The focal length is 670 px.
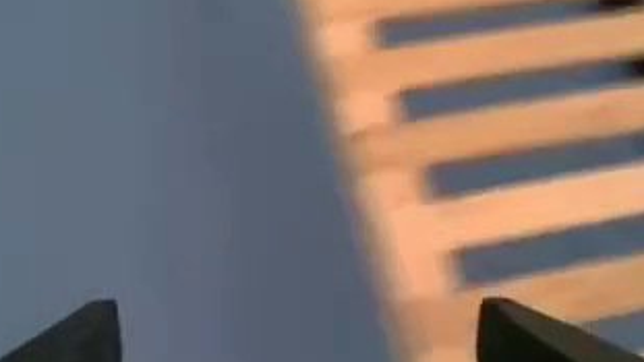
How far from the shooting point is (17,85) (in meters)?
0.381

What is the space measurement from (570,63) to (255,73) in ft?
0.714

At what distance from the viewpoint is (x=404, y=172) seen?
0.672 ft

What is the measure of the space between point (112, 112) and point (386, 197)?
0.236m

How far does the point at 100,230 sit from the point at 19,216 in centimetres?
4.5

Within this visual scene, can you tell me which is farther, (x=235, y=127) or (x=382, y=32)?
(x=235, y=127)

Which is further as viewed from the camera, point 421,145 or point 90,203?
point 90,203

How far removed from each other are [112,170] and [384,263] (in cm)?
22.2

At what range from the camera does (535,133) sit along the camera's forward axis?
8.57 inches

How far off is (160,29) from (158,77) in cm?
3.5

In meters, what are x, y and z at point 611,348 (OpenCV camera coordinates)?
(0.037, 0.022, 0.091)

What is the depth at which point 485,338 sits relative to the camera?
107 millimetres

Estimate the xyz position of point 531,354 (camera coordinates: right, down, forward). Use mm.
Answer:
(28, 23, 93)

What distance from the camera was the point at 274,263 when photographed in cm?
36.2

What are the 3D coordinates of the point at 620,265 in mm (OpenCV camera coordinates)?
(85, 25, 205)

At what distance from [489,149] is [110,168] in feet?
0.757

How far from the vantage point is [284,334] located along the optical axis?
347mm

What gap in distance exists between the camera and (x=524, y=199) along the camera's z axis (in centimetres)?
20.8

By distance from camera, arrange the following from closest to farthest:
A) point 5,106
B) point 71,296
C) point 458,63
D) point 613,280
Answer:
point 613,280, point 458,63, point 71,296, point 5,106

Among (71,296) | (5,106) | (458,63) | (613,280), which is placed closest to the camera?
(613,280)

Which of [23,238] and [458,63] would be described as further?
[23,238]

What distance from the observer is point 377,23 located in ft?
0.765

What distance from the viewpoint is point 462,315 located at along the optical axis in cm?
19.0
